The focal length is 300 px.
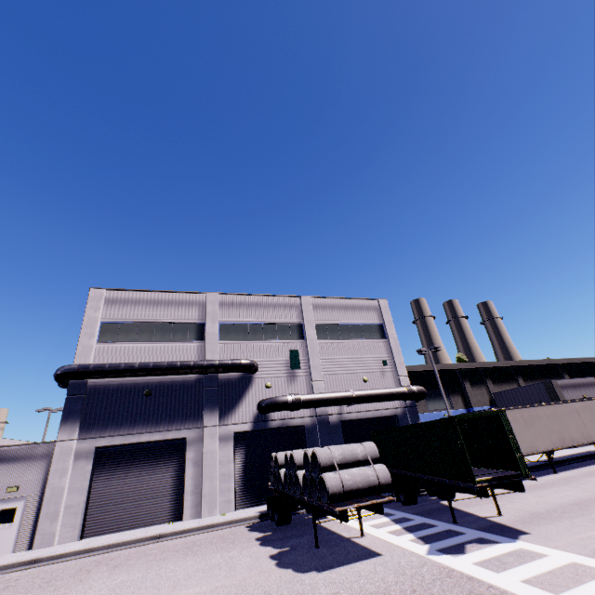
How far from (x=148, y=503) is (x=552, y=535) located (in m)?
19.0

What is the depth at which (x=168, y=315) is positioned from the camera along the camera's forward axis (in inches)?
882

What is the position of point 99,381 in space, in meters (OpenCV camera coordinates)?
(-12.70, 5.41, 19.12)

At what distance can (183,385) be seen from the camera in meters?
20.5

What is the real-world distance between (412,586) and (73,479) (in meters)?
18.2

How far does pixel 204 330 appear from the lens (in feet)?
74.8

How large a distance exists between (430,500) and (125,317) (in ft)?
72.9

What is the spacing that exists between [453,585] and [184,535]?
13.1 metres

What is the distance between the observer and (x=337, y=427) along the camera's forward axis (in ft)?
73.0

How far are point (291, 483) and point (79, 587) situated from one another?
308 inches

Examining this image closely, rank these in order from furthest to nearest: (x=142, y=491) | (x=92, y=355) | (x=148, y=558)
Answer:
(x=92, y=355), (x=142, y=491), (x=148, y=558)

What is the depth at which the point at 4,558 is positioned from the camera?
14.0 metres

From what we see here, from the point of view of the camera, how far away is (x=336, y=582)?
7.86 metres

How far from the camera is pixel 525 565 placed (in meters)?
7.44

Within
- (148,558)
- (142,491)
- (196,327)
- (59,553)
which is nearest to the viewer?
(148,558)

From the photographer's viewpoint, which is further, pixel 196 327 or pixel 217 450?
pixel 196 327

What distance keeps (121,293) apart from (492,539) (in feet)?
80.1

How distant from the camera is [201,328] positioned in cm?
2281

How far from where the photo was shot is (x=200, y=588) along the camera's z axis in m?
8.61

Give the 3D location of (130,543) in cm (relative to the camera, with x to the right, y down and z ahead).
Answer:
(-802, 1181, 1429)

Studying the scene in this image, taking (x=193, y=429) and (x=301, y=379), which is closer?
(x=193, y=429)

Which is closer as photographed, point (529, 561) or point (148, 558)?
point (529, 561)

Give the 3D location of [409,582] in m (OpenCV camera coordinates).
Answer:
(2.77, 7.05, 7.36)
